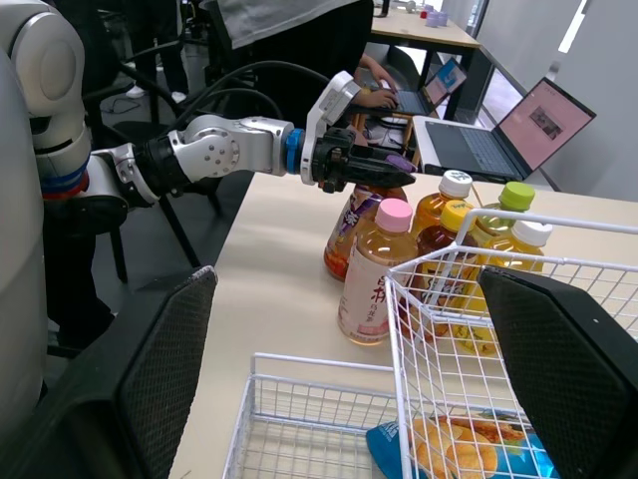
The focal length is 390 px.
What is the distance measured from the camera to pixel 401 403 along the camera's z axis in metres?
0.166

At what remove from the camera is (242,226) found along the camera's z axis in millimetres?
558

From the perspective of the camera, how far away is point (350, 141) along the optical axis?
0.429 m

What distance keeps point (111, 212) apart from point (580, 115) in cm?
121.8

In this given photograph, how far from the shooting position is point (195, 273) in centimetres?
8.9

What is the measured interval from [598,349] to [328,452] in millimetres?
313

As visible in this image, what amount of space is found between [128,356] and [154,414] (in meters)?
0.013

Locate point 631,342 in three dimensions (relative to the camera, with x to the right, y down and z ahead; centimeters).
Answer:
(5.2, 1.6, 6.4)

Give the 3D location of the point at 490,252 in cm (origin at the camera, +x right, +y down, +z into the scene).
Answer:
(10.3, 0.6, 23.2)

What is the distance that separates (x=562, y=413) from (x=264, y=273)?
1.404 feet

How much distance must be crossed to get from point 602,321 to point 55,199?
44.2 centimetres

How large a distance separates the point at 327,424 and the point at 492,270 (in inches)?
11.53

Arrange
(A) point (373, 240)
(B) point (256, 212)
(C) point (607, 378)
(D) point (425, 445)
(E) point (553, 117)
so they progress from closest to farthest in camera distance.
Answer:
(C) point (607, 378) → (D) point (425, 445) → (A) point (373, 240) → (B) point (256, 212) → (E) point (553, 117)

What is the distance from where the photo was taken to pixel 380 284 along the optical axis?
364 millimetres

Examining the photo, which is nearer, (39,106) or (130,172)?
(39,106)

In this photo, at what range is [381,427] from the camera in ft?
1.061

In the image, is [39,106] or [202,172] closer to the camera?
[39,106]

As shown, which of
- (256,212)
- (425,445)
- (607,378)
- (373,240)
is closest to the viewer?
(607,378)

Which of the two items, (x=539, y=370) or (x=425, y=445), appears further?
(x=425, y=445)

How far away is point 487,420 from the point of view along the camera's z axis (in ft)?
0.889

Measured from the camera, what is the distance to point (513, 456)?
0.782 ft

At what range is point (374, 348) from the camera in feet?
1.366

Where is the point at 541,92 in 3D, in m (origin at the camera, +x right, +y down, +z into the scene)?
(0.740, -0.501, 1.267)
